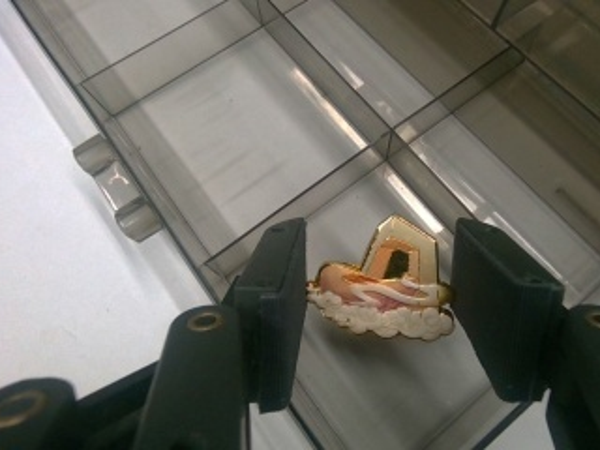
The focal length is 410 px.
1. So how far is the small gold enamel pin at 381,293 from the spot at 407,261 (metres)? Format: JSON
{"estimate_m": 0.009}
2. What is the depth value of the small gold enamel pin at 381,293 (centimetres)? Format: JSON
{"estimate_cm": 8.4}
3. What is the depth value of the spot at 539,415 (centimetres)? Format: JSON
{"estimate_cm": 10.6}
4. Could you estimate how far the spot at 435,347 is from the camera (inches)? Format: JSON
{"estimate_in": 4.5}
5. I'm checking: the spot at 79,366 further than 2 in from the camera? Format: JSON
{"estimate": true}
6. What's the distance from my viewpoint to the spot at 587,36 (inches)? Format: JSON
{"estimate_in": 5.8}
